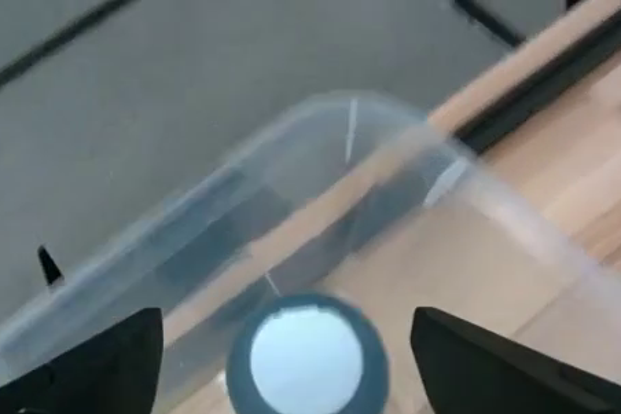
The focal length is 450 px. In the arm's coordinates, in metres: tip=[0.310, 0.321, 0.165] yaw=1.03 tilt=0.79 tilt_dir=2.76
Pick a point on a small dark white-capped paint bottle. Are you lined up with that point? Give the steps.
Small dark white-capped paint bottle: pixel (307, 363)
Where the gripper would land if lowered straight down: (295, 329)
Gap right in the picture ≈ 0.003 m
Gap up in the picture ≈ -0.009 m
Picture right, in the arm's axes = (cos(yaw), sin(yaw)) = (cos(1.03), sin(1.03)) = (0.515, 0.857)
Picture up, in the arm's axes = (-sin(yaw), cos(yaw)) = (-0.857, 0.515)
Move = gap right × picture right + gap up × picture up = 0.003 × (0.515, 0.857) + (-0.009) × (-0.857, 0.515) = (0.009, -0.002) m
Target = tip + move = (0.310, 0.321) + (0.009, -0.002) = (0.319, 0.319) m
Length of the move = √(0.009² + (-0.002)²) = 0.009 m
Lined up (within 0.02 m)? 0.009 < 0.02, so yes
